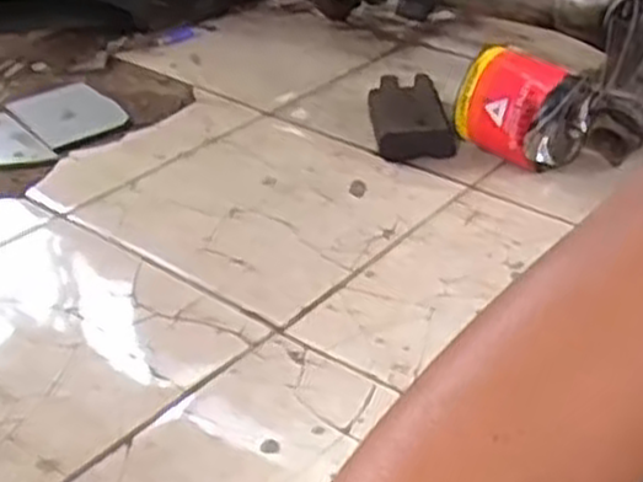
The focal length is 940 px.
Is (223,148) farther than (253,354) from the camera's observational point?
Yes

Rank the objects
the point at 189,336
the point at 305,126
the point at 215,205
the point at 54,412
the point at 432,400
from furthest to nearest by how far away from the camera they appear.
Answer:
the point at 305,126
the point at 215,205
the point at 189,336
the point at 54,412
the point at 432,400

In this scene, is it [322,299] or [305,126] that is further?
[305,126]

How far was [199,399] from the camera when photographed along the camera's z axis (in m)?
1.01

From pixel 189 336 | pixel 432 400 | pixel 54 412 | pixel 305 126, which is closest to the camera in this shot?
pixel 432 400

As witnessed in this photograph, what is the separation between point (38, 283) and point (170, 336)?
19.2 centimetres

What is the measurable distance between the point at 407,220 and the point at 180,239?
0.31 m

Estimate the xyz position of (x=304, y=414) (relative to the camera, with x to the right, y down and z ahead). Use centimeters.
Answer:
(-1.7, 18.0, 97.9)

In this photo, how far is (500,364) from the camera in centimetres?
24.5

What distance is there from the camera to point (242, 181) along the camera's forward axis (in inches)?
53.90

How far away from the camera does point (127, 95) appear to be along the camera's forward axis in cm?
162.4

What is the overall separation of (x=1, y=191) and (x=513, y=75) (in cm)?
76.3

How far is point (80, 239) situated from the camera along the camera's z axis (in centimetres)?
126.3

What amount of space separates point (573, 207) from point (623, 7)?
0.34 m

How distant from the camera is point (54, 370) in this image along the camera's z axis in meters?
1.05

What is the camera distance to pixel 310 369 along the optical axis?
1.04 m

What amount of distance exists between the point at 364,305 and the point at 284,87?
2.198 feet

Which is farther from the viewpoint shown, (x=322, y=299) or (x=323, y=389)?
(x=322, y=299)

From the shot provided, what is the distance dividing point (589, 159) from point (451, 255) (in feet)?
1.04

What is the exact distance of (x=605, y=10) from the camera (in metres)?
1.48

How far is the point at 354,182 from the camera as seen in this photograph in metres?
1.37

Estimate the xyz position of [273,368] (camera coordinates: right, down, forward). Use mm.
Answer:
(-52, 140, 1048)

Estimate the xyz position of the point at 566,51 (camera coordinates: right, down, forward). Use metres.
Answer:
(0.465, -0.361, 1.739)
